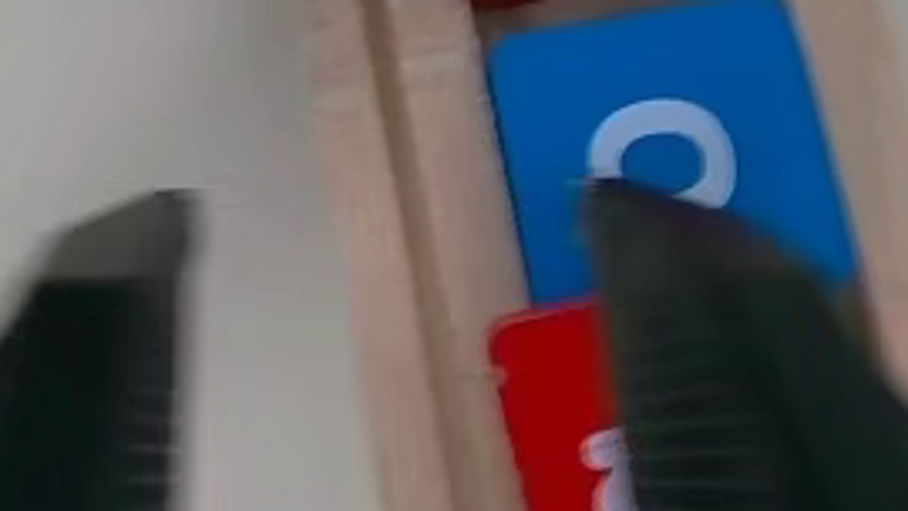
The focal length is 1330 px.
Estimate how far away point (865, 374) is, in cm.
7.0
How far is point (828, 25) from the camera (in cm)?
14.5
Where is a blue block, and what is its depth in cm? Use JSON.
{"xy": [684, 102], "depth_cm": 13.8}
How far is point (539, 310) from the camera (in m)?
0.135
